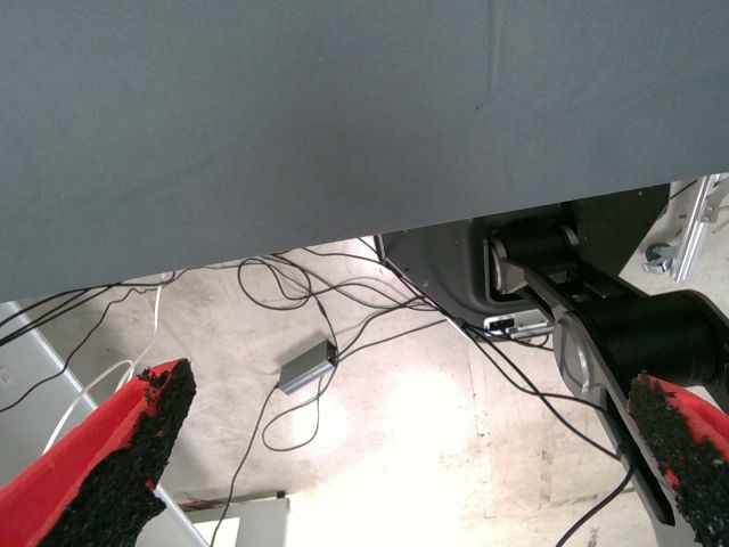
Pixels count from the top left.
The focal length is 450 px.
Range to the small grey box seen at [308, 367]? 61.6 inches
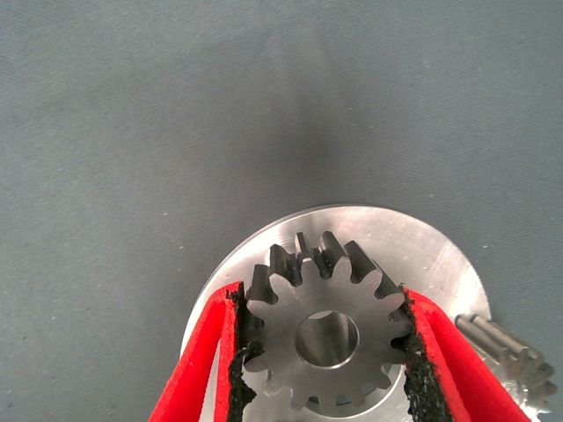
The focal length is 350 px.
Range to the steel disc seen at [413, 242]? 5.9 inches
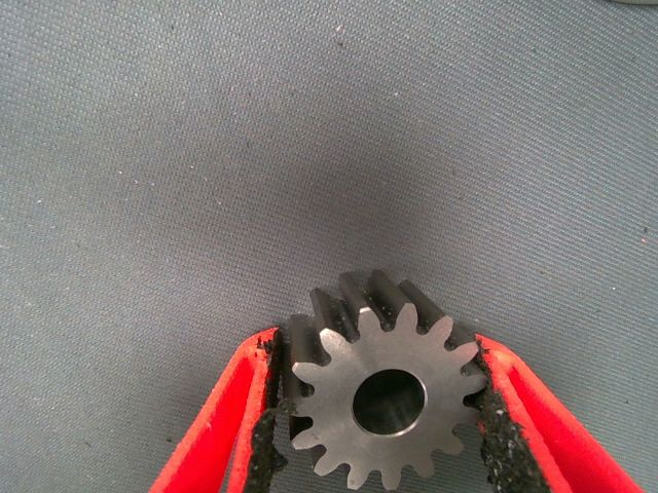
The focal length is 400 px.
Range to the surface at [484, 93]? 3.9 inches
